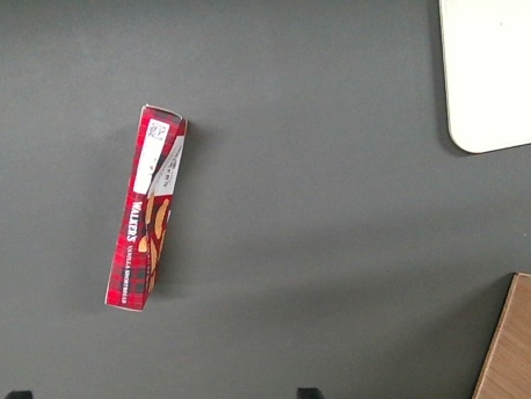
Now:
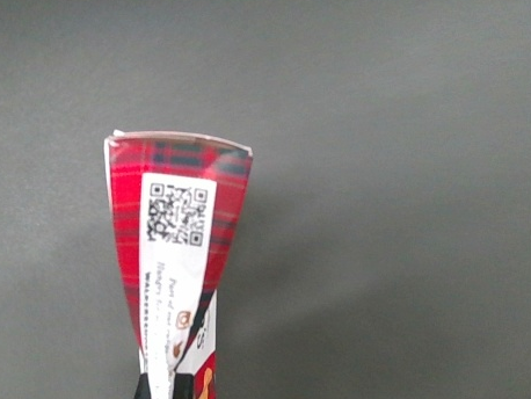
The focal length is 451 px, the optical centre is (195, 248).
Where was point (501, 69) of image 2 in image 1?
[357, 91]
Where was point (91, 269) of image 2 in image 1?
[122, 147]
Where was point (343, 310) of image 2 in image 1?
[245, 198]
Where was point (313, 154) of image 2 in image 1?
[248, 113]
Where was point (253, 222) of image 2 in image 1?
[210, 141]
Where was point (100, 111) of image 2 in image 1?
[144, 65]
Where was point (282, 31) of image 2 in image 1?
[247, 44]
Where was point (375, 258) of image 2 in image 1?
[268, 175]
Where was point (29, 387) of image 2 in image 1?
[78, 200]
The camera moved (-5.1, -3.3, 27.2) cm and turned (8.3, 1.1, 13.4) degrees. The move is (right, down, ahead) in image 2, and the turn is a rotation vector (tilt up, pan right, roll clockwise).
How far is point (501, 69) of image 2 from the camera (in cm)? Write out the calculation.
Match in image 1: (357, 91)
Lens distortion: small
With the camera's turn undone = (357, 91) rotated by (-8.3, -1.1, -13.4) degrees = (309, 131)
Parallax in x = 309 - 501 = -192 px
Pixels from centre = 309 - 195 = 114 px
Depth = (focal length * move right - pixels from centre * move ahead) / parallax = (451 * (-5.1) - 114 * 27.2) / (-192) = (-2300.1 - 3100.8) / (-192) = -5400.9 / (-192) = 28.1 cm
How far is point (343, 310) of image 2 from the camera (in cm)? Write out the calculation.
Match in image 1: (245, 198)
Lens distortion: small
With the camera's turn undone = (245, 198) rotated by (-8.3, -1.1, -13.4) degrees = (231, 254)
Parallax in x = 231 - 343 = -112 px
Pixels from centre = 231 - 195 = 36 px
Depth = (focal length * move right - pixels from centre * move ahead) / parallax = (451 * (-5.1) - 36 * 27.2) / (-112) = (-2300.1 - 979.2) / (-112) = -3279.3 / (-112) = 29.3 cm
